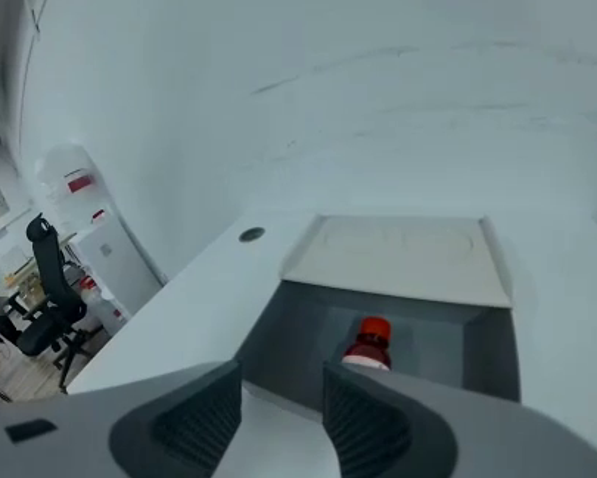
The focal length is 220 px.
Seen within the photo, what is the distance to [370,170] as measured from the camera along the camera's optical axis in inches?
16.27

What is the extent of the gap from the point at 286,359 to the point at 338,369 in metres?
0.142

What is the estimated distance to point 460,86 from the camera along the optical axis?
10.67 inches

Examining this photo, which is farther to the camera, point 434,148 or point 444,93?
point 434,148

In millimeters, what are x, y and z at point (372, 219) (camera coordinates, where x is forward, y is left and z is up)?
(283, -96, 26)

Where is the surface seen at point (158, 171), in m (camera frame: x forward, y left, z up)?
(0.635, 0.453, 0.226)

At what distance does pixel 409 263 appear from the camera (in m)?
0.201

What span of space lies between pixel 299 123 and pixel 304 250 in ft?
0.937

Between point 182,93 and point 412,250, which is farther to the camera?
point 182,93

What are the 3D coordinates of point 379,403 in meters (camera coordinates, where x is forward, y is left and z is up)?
(0.065, -0.030, -0.058)

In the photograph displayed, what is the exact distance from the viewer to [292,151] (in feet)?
1.491

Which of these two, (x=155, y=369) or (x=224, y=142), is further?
(x=224, y=142)

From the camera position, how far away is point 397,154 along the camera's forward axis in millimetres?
378

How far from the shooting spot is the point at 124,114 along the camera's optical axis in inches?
21.68

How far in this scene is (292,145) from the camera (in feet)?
1.463

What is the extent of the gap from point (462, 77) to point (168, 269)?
1.214 m

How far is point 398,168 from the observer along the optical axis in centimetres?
39.1

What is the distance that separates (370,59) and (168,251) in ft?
3.174

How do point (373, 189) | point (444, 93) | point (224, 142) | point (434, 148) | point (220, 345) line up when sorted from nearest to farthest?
point (220, 345), point (444, 93), point (434, 148), point (373, 189), point (224, 142)

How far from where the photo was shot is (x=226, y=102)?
0.439 m

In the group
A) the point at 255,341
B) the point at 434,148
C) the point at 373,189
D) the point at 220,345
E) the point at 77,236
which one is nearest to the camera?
the point at 255,341

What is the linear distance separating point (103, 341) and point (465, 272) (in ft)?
6.138

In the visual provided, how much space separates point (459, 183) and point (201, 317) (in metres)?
0.484
